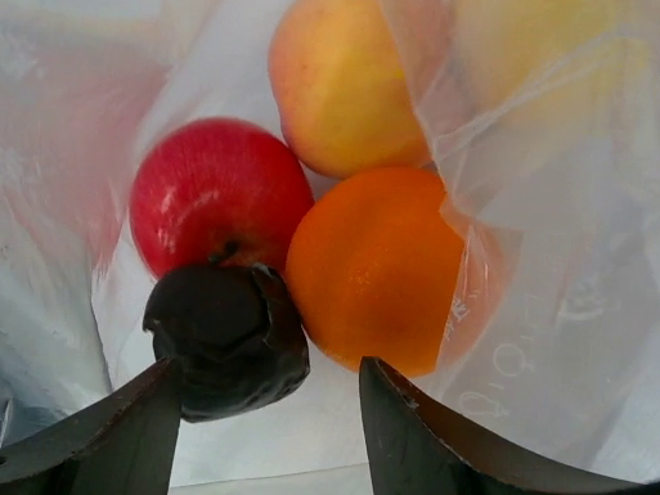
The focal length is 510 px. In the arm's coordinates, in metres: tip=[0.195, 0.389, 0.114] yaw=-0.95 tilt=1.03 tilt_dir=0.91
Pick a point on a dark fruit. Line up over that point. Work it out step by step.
Dark fruit: at (227, 320)
Going straight down, the gripper lands at: (293, 365)
Offset right in the image ≈ -0.018 m
Offset up in the image ≈ 0.015 m
Image right, in the arm's axes = (cos(yaw), sin(yaw)) = (cos(-0.95), sin(-0.95)) = (0.582, -0.813)
Image up, in the arm's axes = (-sin(yaw), cos(yaw)) = (0.813, 0.582)
Move = offset right × image right + offset up × image up = -0.018 × (0.582, -0.813) + 0.015 × (0.813, 0.582) = (0.002, 0.023) m
Target = tip + move = (0.195, 0.389) + (0.002, 0.023) = (0.197, 0.412) m
Length of the move = √(0.002² + 0.023²) = 0.023 m
Lined up before the move (within 0.02 m)? 0.023 ≥ 0.02, so no
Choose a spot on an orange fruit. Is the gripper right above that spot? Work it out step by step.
Orange fruit: at (373, 262)
Going straight down, the gripper lands at: (293, 365)
Offset right in the image ≈ 0.025 m
Offset up in the image ≈ 0.034 m
Image right, in the arm's axes = (cos(yaw), sin(yaw)) = (cos(-0.95), sin(-0.95)) = (0.582, -0.813)
Image up, in the arm's axes = (-sin(yaw), cos(yaw)) = (0.813, 0.582)
Move = offset right × image right + offset up × image up = 0.025 × (0.582, -0.813) + 0.034 × (0.813, 0.582) = (0.042, -0.001) m
Target = tip + move = (0.195, 0.389) + (0.042, -0.001) = (0.237, 0.388) m
Length of the move = √(0.042² + (-0.001)²) = 0.042 m
Lined up (within 0.02 m)? 0.042 ≥ 0.02, so no
